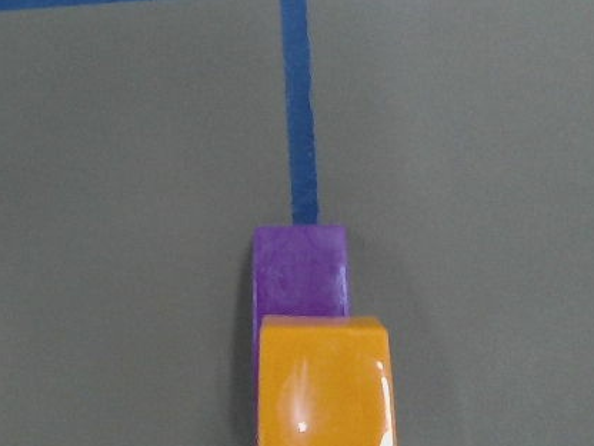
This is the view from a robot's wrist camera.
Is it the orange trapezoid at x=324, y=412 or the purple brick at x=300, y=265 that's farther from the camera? the purple brick
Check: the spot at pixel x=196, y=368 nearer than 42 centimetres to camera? yes
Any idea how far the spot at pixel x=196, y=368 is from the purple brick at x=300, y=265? 6.3 centimetres
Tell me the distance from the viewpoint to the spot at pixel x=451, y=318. 24.2 centimetres
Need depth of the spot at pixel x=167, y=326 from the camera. 24.4 centimetres
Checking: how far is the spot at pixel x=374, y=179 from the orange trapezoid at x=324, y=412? 10.1 centimetres
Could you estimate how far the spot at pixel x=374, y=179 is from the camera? 24.1 centimetres
